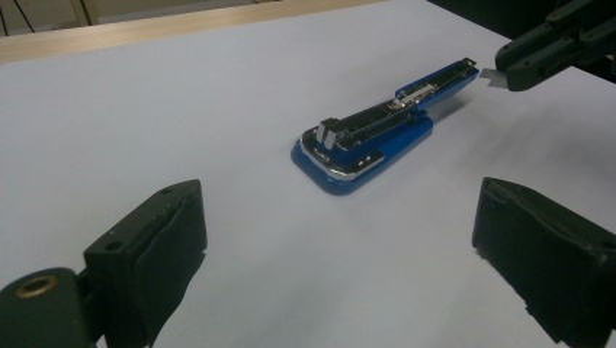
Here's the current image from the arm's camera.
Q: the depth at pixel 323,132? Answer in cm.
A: 21.1 cm from the camera.
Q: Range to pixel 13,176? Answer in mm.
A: Pixel 13,176 sits about 195 mm away.
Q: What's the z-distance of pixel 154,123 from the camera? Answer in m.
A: Close to 0.246 m.
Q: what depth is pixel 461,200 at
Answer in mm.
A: I'd say 238 mm.
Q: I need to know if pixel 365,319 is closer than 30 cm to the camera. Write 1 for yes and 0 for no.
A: 1
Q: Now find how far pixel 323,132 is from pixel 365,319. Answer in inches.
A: Somewhere around 4.6 in.
